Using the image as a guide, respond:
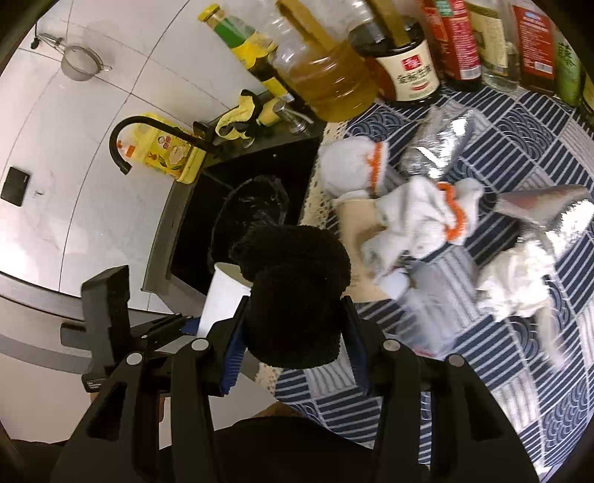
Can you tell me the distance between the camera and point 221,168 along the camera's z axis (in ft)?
1.83

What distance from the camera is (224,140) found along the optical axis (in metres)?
0.55

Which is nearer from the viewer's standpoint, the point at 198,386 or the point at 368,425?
the point at 198,386

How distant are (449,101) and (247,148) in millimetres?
403

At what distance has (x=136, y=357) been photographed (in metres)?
0.06

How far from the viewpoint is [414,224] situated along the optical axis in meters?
0.16

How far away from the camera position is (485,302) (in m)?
0.15

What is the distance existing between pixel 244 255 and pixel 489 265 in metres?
0.19

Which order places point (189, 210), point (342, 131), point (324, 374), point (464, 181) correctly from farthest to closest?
point (189, 210)
point (342, 131)
point (324, 374)
point (464, 181)

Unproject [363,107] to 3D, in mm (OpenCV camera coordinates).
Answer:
(104, -209, 285)

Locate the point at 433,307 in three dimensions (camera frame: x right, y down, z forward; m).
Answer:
(0.133, 0.058, 0.184)

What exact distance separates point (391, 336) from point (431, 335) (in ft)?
0.14

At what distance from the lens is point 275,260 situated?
106 millimetres

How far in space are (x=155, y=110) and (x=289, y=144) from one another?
0.50 metres

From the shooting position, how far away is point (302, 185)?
16.44 inches

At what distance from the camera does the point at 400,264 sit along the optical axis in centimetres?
16.6

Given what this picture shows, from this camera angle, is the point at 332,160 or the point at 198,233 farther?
the point at 198,233

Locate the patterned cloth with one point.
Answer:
[527, 372]
